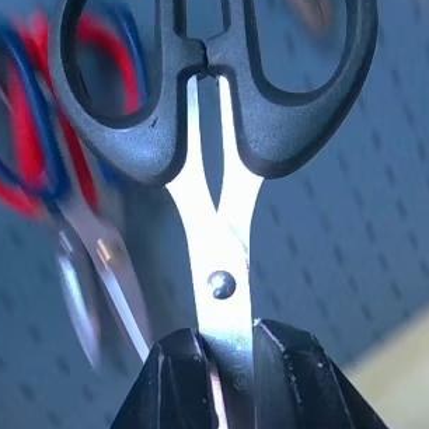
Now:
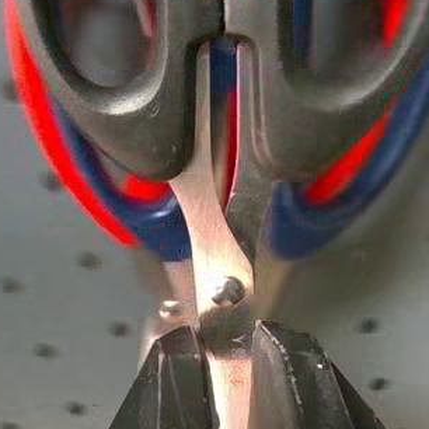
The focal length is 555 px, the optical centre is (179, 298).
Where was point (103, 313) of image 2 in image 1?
[29, 264]
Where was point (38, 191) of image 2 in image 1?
out of view
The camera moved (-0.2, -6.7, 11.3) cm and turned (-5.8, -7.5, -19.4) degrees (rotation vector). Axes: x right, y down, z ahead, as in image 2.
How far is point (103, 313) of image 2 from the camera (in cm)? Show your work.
Match in image 1: (29, 264)
Lens distortion: small
With the camera's turn undone = (29, 264) rotated by (5.8, 7.5, 19.4) degrees = (131, 174)
Disparity in y = 174 − 313 = -139 px
Pixels from centre = 174 − 298 = -124 px
Depth = (focal length × move down − pixels from centre × move ahead) / disparity = (555 × (-6.7) − (-124) × 11.3) / (-139) = (-3718.5 − (-1401.2)) / (-139) = -2317.3 / (-139) = 16.7 cm
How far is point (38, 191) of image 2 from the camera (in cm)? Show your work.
Match in image 1: out of view, so can't triangulate
Depth ≈ 14.6 cm
